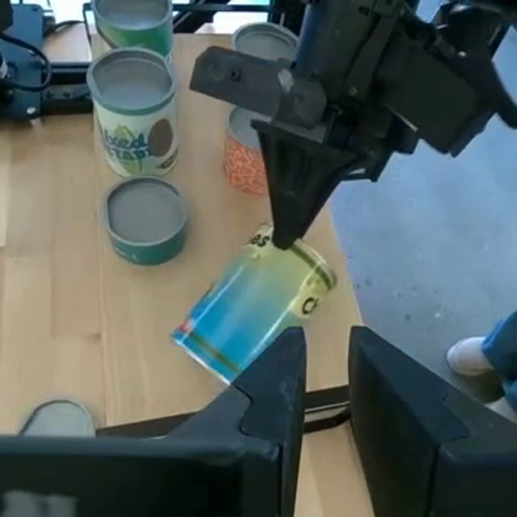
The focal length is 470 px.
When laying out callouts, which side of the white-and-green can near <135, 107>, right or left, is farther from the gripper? left
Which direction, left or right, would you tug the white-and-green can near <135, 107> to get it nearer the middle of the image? right
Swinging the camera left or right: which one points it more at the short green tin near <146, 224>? left
